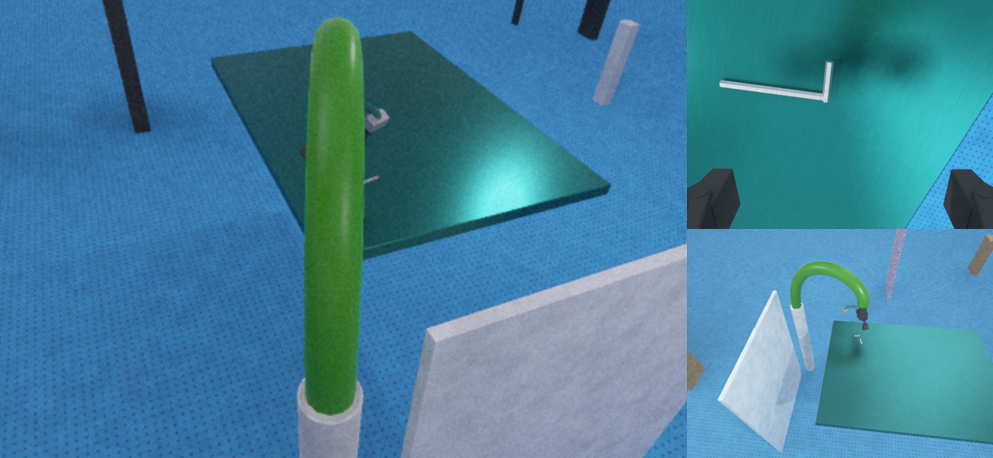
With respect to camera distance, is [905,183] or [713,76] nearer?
[713,76]

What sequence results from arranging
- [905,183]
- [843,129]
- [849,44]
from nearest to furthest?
[849,44] → [843,129] → [905,183]

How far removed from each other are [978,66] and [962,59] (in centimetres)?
1.4

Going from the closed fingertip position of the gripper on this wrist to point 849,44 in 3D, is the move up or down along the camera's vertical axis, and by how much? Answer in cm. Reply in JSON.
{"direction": "up", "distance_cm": 8.6}

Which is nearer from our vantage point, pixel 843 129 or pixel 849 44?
pixel 849 44

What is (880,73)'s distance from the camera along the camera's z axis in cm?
20.1

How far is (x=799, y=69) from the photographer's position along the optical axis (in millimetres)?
203

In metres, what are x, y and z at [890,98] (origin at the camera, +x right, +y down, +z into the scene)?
(0.039, -0.013, 0.209)

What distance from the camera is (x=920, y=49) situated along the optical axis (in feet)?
0.630

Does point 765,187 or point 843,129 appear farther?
point 765,187

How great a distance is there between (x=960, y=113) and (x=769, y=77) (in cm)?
15.1

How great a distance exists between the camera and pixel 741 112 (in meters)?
0.222

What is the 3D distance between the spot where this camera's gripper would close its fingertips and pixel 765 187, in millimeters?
145

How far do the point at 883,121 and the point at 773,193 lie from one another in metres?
0.127

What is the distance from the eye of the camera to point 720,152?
0.240 meters

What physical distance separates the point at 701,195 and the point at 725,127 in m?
0.129

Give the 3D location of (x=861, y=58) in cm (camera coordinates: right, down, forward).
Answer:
(1.6, -4.1, 19.7)

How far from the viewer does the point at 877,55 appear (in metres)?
0.195

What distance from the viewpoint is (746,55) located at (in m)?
0.200

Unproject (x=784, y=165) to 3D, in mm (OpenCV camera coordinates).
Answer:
(-50, 46, 244)

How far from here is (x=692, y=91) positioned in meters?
0.215

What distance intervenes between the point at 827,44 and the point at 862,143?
8.8cm

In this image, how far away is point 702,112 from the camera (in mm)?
223

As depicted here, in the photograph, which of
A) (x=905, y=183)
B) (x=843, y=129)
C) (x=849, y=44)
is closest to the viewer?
(x=849, y=44)

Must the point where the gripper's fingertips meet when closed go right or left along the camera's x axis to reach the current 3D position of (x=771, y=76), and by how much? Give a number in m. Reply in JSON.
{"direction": "left", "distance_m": 0.053}

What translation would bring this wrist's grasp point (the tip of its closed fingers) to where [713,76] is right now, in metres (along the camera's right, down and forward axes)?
(-0.098, -0.065, 0.075)

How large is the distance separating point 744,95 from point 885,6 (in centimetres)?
12.5
